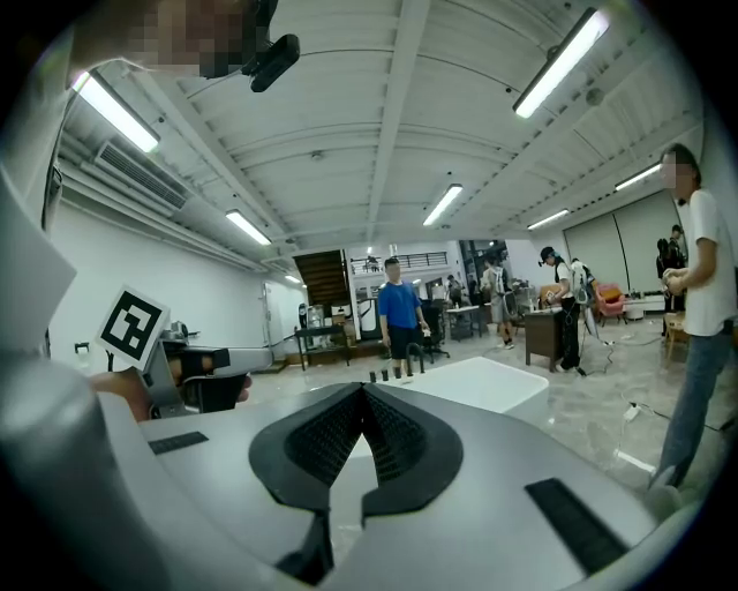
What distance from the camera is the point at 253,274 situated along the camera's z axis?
4060 millimetres

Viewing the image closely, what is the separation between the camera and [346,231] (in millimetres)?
3562

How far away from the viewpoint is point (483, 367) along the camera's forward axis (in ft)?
3.870

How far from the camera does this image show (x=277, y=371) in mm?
3130

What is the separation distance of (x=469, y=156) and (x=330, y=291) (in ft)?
14.838

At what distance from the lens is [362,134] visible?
4.534 ft

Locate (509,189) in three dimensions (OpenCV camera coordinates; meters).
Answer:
(2.497, -1.876, 2.303)

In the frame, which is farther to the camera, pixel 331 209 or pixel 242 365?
pixel 331 209

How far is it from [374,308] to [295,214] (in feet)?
8.682

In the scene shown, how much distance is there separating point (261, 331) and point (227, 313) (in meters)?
1.307

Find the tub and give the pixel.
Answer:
(490, 382)

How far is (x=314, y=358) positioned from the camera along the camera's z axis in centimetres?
352.8

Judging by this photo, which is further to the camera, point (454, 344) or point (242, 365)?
point (454, 344)

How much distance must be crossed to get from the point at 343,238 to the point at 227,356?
3975 mm

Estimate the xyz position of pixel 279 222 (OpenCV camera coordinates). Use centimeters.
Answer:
(-146.0, -121.8, 258.3)

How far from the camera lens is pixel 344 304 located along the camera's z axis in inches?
181.80

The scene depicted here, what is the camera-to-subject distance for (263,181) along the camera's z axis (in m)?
1.725

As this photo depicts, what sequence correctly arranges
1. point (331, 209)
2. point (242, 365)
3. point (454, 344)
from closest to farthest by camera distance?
point (242, 365), point (331, 209), point (454, 344)
